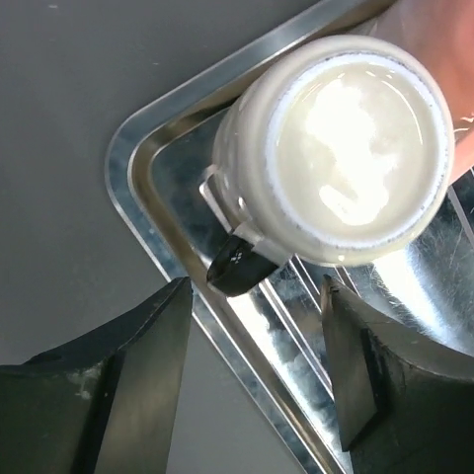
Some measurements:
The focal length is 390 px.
Using screen coordinates where y increases downward, is the dy needed to move a cursor from the mug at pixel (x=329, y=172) to the black handle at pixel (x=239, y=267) positive or negative? Answer: Positive
Trimming one side off the image so that the mug is cut out, which side goes, the right or left? Answer: Right
In a mirror-image copy of the picture, is the black handle farther right than the mug? Answer: Yes
